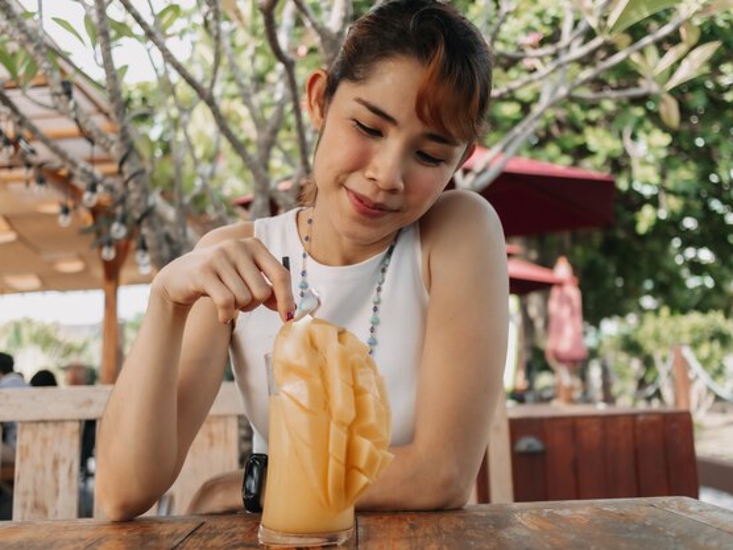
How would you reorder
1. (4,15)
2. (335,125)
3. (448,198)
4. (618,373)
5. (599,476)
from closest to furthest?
(335,125)
(448,198)
(4,15)
(599,476)
(618,373)

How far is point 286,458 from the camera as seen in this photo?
0.94 m

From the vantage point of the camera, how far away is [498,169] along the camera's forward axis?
3.77 meters

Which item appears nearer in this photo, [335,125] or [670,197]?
[335,125]

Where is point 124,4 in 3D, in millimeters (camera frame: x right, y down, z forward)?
(-692, -773, 2194)

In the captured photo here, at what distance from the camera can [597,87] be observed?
23.5 feet

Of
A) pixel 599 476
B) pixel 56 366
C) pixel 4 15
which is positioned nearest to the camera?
pixel 4 15

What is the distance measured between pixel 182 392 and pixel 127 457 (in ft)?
0.70

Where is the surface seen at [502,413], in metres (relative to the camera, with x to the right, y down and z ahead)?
(0.44, 0.45, 2.49)

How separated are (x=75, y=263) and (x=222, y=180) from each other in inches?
59.6

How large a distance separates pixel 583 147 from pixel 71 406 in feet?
21.3

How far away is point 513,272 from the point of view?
5.45 meters

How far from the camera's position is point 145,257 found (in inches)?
150

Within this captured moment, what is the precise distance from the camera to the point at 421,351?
1.44m

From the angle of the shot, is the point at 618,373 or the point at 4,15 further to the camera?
the point at 618,373

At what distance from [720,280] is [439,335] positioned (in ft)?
26.8

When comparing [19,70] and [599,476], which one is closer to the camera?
[19,70]

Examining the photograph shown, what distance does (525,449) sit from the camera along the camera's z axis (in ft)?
11.6

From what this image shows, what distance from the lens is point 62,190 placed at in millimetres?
4759

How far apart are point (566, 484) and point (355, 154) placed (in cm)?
275

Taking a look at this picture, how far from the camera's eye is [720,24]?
607 cm

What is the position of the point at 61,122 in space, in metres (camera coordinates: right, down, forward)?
(-1.75, -0.88, 4.41)

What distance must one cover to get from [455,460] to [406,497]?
0.34 ft
